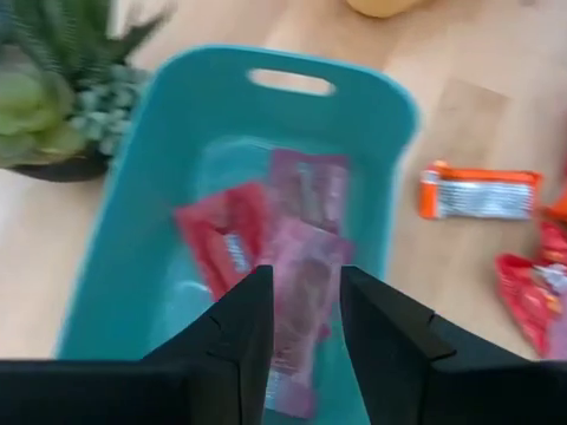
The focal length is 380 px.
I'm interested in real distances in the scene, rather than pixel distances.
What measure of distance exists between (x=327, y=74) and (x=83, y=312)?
0.171 meters

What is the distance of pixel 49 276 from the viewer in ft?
0.821

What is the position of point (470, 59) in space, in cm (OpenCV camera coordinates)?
(14.7, -12.0, 30.1)

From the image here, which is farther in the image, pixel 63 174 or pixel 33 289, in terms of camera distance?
pixel 33 289

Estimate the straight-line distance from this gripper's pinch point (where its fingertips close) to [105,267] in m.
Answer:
0.121

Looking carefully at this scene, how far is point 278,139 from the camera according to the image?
26.9 cm

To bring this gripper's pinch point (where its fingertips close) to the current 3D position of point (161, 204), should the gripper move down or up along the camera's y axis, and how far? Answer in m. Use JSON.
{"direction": "up", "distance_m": 0.025}

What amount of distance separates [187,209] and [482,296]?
7.89 inches

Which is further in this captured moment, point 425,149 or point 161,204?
point 425,149

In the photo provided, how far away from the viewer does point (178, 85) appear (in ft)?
0.701

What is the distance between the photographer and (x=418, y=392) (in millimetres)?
62

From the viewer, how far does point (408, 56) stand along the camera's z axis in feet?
0.991

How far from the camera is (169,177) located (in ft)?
0.772

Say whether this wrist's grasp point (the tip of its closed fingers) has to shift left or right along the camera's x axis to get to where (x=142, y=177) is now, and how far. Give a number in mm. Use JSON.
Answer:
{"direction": "left", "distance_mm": 85}

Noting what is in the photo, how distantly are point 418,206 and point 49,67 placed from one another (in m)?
0.239

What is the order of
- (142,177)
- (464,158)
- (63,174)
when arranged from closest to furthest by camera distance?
1. (142,177)
2. (63,174)
3. (464,158)

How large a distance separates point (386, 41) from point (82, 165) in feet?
0.797

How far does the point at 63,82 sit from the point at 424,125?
0.237m

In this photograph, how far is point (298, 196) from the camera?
0.829 feet

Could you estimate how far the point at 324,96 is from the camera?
225 mm

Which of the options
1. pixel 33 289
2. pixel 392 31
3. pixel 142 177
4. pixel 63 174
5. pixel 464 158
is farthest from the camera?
pixel 392 31

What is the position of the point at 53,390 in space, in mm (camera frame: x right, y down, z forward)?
(-21, 16, 34)

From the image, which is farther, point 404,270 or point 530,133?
point 530,133

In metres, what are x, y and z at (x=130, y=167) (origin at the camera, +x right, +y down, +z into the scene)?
(-0.077, -0.023, 0.192)

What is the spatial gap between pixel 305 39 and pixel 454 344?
291 mm

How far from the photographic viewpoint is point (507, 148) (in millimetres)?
279

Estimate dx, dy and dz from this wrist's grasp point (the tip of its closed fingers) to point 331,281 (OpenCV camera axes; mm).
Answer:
(21, 23, 127)
